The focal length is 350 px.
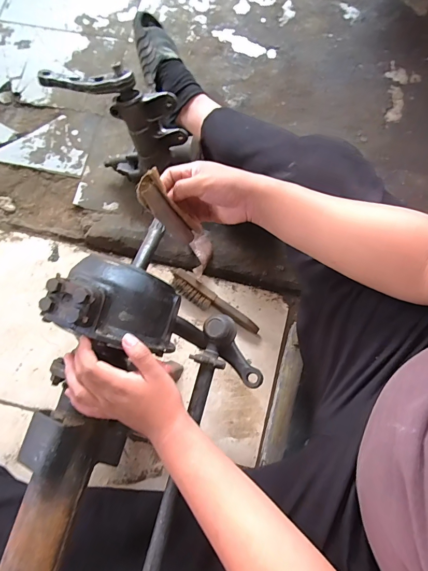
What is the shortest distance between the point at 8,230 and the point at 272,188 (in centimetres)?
71.4

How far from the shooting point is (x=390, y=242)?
0.427 m

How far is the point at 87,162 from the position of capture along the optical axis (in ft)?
2.916

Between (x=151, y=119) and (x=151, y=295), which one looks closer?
(x=151, y=295)

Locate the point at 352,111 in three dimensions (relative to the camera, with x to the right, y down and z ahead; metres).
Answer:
(0.364, -0.458, 0.909)

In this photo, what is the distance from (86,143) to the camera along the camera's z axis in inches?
35.56

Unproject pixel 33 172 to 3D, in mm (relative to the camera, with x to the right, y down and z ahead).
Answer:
(-465, -292, 891)

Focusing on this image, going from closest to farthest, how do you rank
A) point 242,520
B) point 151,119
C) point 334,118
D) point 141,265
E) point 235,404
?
point 242,520
point 141,265
point 151,119
point 235,404
point 334,118

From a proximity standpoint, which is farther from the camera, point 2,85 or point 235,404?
point 2,85

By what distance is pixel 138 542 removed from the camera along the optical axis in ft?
1.722

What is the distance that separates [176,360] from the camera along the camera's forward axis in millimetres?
798

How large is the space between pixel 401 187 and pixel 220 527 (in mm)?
831

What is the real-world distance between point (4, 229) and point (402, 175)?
39.54 inches

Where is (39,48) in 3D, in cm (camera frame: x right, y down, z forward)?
(-48.3, -65.7, 95.7)

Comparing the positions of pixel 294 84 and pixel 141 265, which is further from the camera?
pixel 294 84

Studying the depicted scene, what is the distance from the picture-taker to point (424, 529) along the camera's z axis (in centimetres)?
28.0

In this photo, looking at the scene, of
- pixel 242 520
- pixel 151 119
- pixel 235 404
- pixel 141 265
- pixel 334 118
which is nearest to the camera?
pixel 242 520

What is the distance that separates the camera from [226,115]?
71.6 centimetres

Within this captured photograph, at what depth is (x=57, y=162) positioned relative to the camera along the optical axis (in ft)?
2.906

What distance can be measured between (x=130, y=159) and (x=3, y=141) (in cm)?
38.3

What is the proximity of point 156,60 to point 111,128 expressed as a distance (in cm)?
20.4

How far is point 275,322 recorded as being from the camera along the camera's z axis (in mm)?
819

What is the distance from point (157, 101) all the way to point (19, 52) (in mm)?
604
